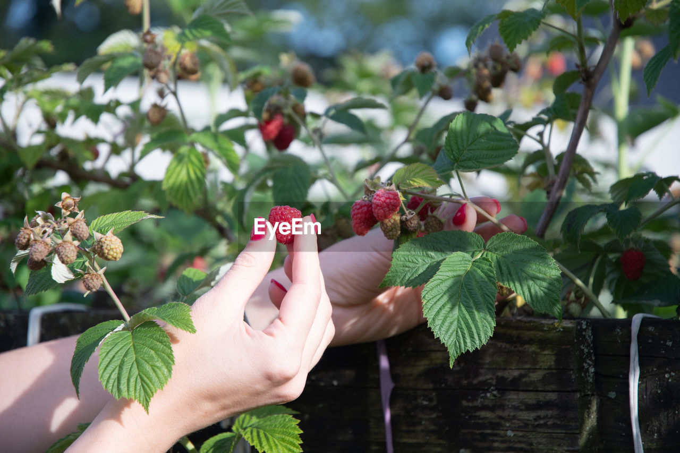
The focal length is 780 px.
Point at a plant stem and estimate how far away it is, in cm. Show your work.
Location: (578, 127)
Opposite edges: (540, 235), (615, 15)
Size in the image = sqrt((615 - 540)^2 + (235 - 15)^2) = 232 px
True size: about 22.6 cm
Distance from the camera = focal length * true size / size in the image = 780 * 22.6 / 232 = 76.0 cm
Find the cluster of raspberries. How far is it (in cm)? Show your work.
Location: (392, 215)
Opposite edges: (351, 211), (442, 222)
Size in the image = sqrt((442 - 351)^2 + (222 - 211)^2) = 92 px
True size: about 7.8 cm
Distance from the camera = focal length * true size / size in the image = 780 * 7.8 / 92 = 66.1 cm
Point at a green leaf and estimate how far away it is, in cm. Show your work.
Location: (461, 303)
Opposite edges: (451, 366), (464, 253)
Size in the image = sqrt((464 - 451)^2 + (366 - 253)^2) = 114 px
True size: about 9.0 cm
Distance from the camera = focal length * true size / size in the image = 780 * 9.0 / 114 = 61.6 cm
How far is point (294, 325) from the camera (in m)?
0.613
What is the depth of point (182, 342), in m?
0.613
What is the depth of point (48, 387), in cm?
78.3
